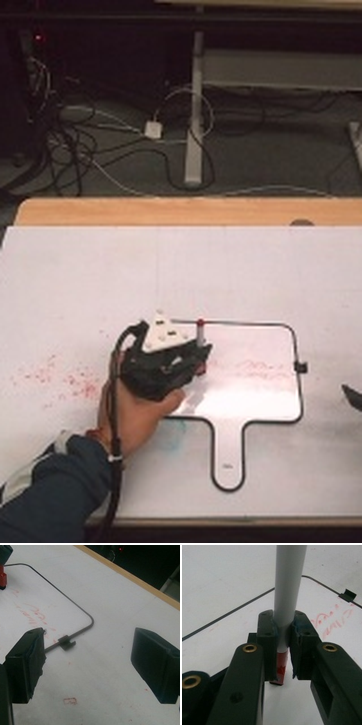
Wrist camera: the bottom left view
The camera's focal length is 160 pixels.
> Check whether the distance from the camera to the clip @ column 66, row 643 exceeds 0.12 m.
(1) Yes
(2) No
1
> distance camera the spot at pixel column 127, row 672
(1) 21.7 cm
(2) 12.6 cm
1
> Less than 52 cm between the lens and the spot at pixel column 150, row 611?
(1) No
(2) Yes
2
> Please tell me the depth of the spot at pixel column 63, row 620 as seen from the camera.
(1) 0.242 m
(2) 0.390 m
1
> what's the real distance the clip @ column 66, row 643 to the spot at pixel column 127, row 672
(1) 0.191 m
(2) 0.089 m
2
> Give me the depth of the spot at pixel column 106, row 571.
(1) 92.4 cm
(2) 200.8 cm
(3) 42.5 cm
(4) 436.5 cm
3
